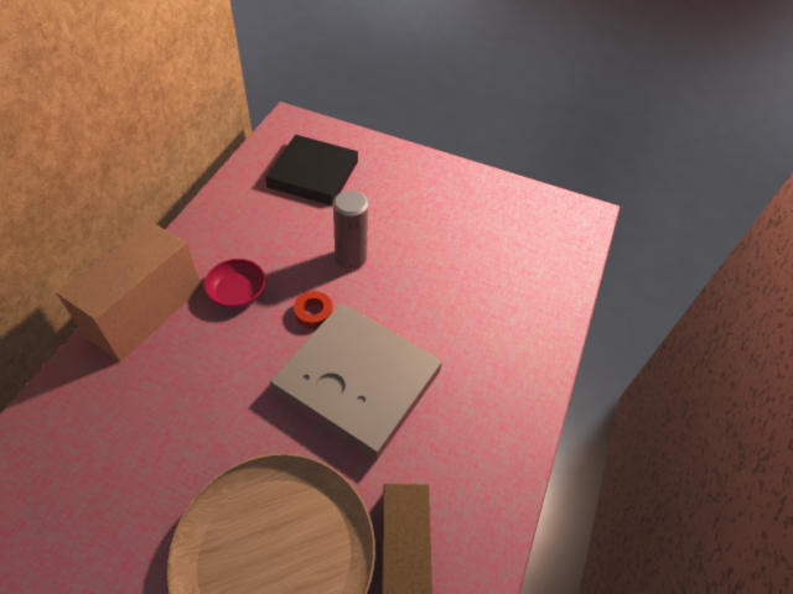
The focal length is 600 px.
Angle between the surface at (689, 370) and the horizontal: 90 deg
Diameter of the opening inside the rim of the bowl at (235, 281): 8.7 centimeters
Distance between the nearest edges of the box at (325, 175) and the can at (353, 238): 10.0 centimeters
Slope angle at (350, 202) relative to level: 0 deg
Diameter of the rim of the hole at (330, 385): 4.0 centimeters
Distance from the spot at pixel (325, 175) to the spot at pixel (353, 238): 21.4 centimeters
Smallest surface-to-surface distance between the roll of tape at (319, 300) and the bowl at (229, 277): 5.4 centimeters
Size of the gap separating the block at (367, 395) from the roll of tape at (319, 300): 0.7 centimeters
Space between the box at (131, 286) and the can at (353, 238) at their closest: 21.6 centimeters
